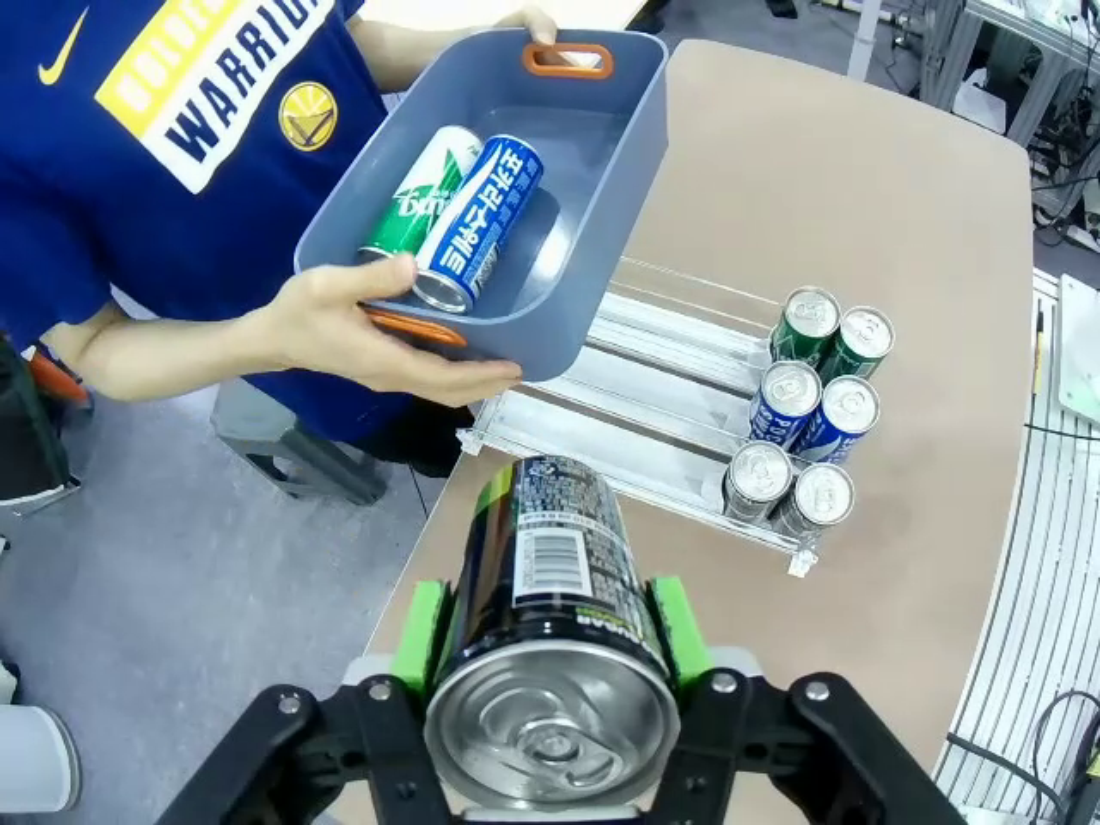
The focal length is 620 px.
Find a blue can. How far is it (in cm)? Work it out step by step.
Location: (485, 213)
Endpoints: (445, 206), (506, 239)
Span in the image = sqrt((506 - 445)^2 + (239 - 206)^2) = 69 px
Physical span ≈ 5.1 cm
Distance from the camera = focal length * physical span / span in the image = 620 * 5.1 / 69 = 45.8 cm
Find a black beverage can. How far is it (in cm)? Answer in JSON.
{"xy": [550, 569], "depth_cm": 12.5}
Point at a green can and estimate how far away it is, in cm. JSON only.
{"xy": [416, 193], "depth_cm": 44.9}
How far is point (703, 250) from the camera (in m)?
0.711
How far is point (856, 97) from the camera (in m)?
0.775
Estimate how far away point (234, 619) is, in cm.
151.7
